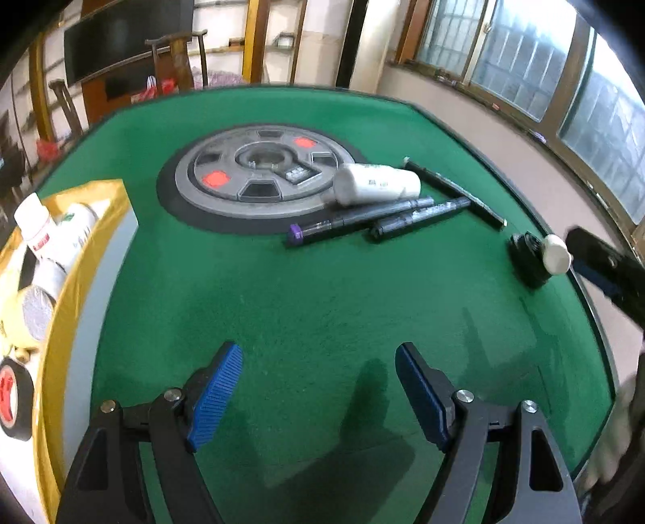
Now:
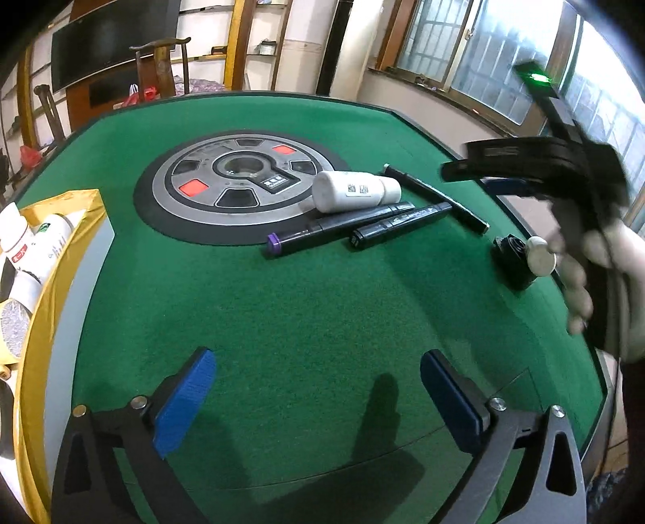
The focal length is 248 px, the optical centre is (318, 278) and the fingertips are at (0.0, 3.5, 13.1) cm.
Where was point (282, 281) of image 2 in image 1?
[303, 272]
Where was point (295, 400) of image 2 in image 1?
[308, 384]
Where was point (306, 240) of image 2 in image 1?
[327, 231]
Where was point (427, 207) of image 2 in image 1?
[446, 201]
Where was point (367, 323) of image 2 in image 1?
[381, 314]
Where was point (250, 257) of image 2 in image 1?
[272, 247]
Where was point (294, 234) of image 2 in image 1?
[316, 225]
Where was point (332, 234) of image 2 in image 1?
[352, 226]
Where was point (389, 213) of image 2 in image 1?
[408, 206]
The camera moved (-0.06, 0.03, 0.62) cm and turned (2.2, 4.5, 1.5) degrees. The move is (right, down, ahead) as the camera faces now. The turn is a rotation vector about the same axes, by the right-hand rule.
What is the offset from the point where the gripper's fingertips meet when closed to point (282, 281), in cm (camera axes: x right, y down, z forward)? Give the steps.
Match in image 1: (303, 272)
Lens distortion: small
Without the rotation = (303, 272) rotated by (-2.2, -4.5, -1.5) degrees = (283, 282)
Parallax in x = 283 - 282 = 1 px, too small to triangulate
Depth ≈ 15.5 cm
Right of the camera = (x - centre x) * depth / focal length = (282 - 318) * 15.5 / 248 = -2.2 cm
Down from the camera = (y - centre y) * depth / focal length = (281 - 278) * 15.5 / 248 = 0.2 cm
From the fingertips = (right, down, depth) - fingertips = (-2.2, 0.2, 15.5) - (0.0, 3.5, 13.1) = (-2.2, -3.3, 2.4) cm
Between the fingers? no
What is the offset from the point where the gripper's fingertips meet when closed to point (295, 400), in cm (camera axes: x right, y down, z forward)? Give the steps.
Match in image 1: (308, 384)
Lens distortion: small
Without the rotation = (308, 384) rotated by (-2.2, -4.5, -1.5) degrees = (291, 397)
Parallax in x = 291 - 295 = -4 px, too small to triangulate
Depth ≈ 11.2 cm
Right of the camera ≈ -1.1 cm
Down from the camera ≈ 6.1 cm
From the fingertips = (right, down, depth) - fingertips = (-1.1, 6.1, 11.2) - (0.0, 3.5, 13.1) = (-1.1, 2.6, -1.9) cm
Between the fingers? no
